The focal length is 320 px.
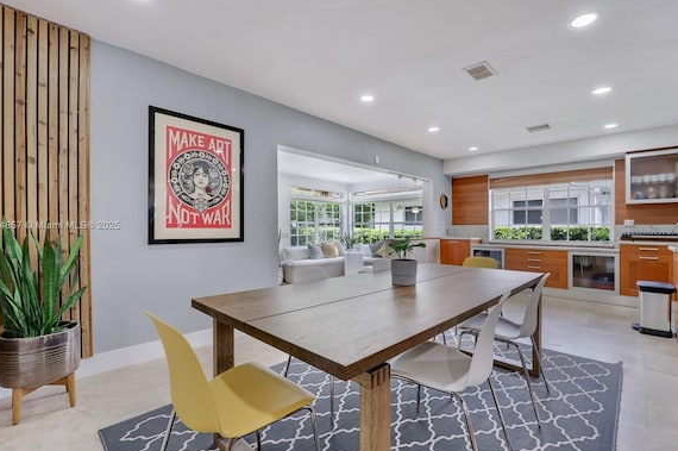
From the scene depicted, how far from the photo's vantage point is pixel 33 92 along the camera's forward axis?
2.31 meters

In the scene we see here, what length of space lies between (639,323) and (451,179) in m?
4.11

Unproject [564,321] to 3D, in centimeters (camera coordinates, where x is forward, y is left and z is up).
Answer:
(386, -276, -118)

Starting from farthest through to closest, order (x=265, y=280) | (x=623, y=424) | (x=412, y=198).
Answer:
(x=412, y=198) > (x=265, y=280) > (x=623, y=424)

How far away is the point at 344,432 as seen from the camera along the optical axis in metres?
1.84

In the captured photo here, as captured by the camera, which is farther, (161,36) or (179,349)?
(161,36)

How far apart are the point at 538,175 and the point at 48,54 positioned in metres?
6.74

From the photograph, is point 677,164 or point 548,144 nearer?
point 677,164

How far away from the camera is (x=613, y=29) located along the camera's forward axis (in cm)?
219

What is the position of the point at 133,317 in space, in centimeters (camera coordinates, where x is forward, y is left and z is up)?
(272, 169, -75)

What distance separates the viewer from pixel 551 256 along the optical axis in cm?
523

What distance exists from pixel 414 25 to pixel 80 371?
3523mm

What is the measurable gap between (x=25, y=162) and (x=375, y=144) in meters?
3.99

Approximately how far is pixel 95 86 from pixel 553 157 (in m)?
6.15

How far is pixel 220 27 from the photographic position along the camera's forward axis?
2.31 m

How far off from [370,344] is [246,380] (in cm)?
73

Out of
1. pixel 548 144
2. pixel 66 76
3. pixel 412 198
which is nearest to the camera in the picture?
pixel 66 76

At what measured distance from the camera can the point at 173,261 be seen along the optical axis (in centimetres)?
294

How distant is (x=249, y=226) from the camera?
3464 millimetres

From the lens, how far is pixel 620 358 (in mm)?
2758

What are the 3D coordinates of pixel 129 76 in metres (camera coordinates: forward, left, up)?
(2.70, 1.71, 1.22)

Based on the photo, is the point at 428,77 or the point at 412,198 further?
the point at 412,198

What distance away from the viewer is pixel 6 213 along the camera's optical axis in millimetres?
2205
